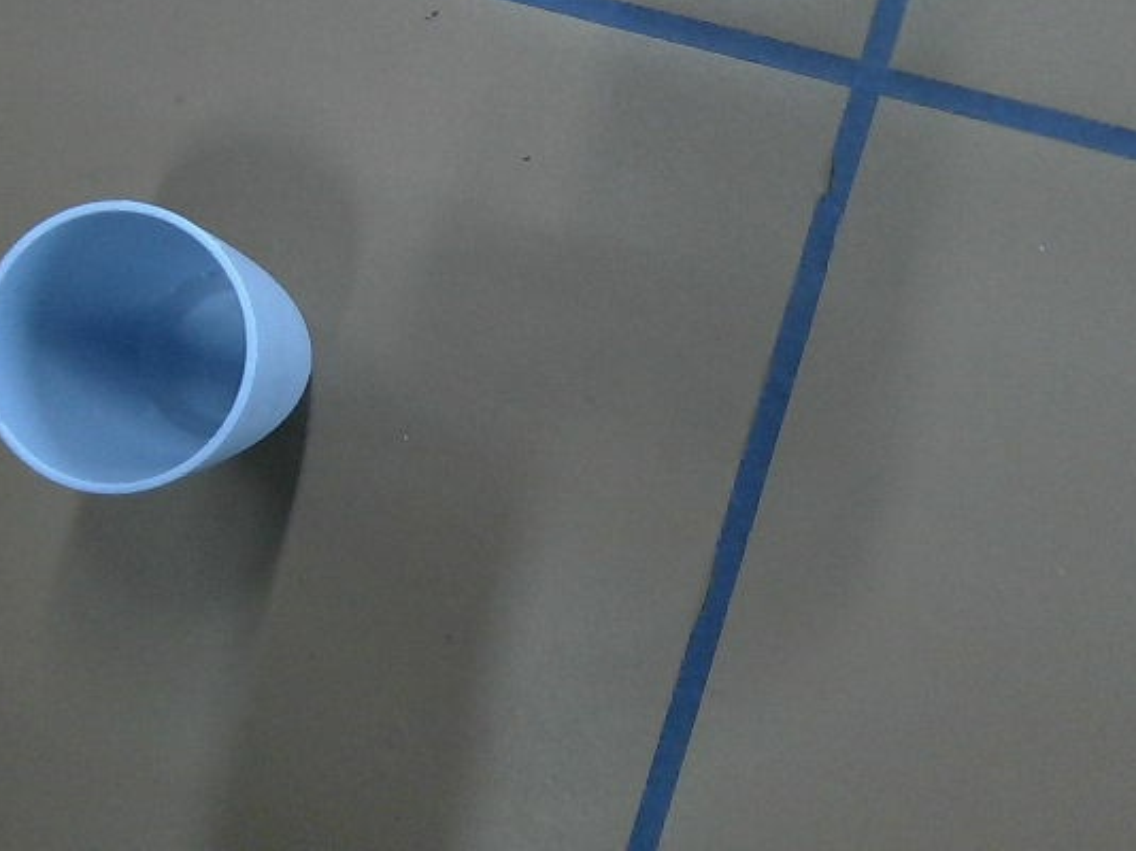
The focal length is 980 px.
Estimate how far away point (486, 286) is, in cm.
35.5
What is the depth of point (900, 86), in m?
0.345
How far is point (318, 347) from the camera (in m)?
0.360
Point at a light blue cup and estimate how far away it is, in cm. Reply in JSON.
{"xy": [143, 352], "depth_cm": 34.9}
